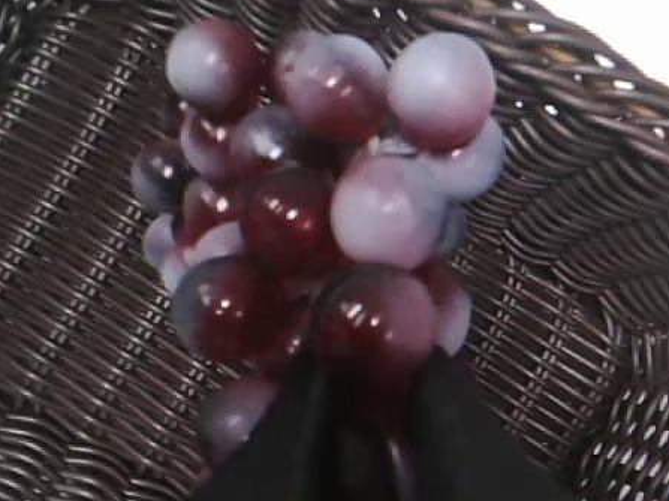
Q1. Along the viewing direction, how far away is the point at x=319, y=446 in inches? No need to be exact. Tell me briefly.
A1. Maybe 4in.

Q2. Measure the straight-line distance from the point at x=87, y=268 to the point at x=102, y=416. In inches, please. No need to be exact. Tell me briefly.
A2. Estimated: 2in.

Q3. Is the camera more than 6in away from the point at x=148, y=361?
A3. yes

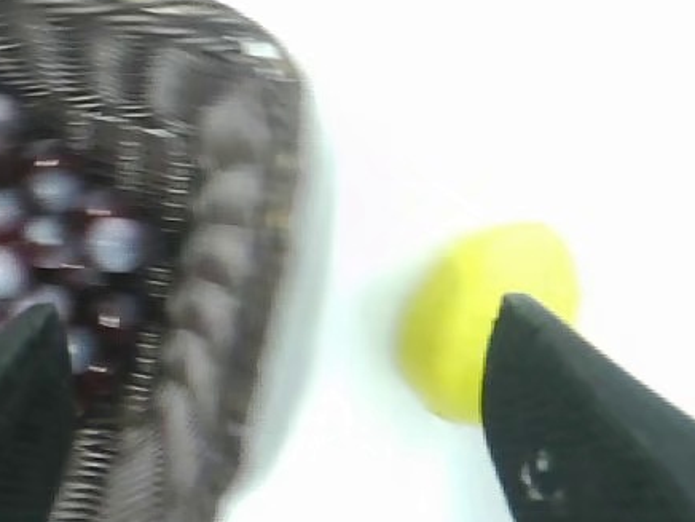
Q4. Along the viewing direction, how far away is the point at x=640, y=444 in inches? No need to be exact. Tell me briefly.
A4. Maybe 3in.

Q5. Measure the straight-line distance from the point at x=399, y=465 to the point at x=582, y=125. In inches, please. No need to be exact. Tell me briefly.
A5. Estimated: 6in.

Q6. Is the camera more than 5in away from the point at x=582, y=125?
A6. yes

